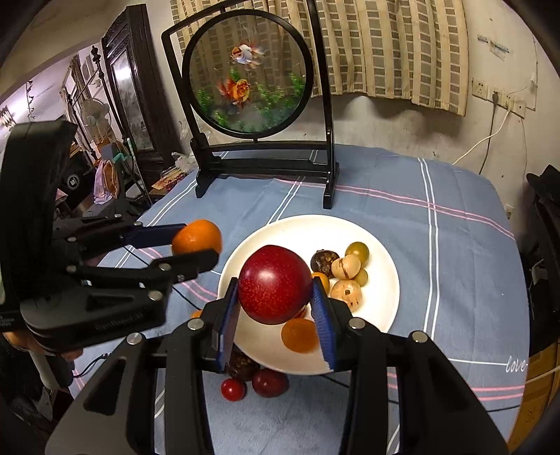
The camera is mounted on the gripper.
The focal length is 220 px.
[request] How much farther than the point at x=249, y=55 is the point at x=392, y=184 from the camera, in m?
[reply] By about 0.106 m.
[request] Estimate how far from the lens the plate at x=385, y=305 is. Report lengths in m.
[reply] Roughly 0.246 m.
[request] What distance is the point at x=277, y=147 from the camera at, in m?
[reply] Depth: 0.448 m.
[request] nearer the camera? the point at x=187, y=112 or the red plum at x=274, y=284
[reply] The red plum at x=274, y=284.
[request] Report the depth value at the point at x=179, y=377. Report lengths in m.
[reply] The camera is 0.046 m from the point at x=179, y=377.
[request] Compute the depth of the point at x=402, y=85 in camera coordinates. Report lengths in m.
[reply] Roughly 0.627 m.
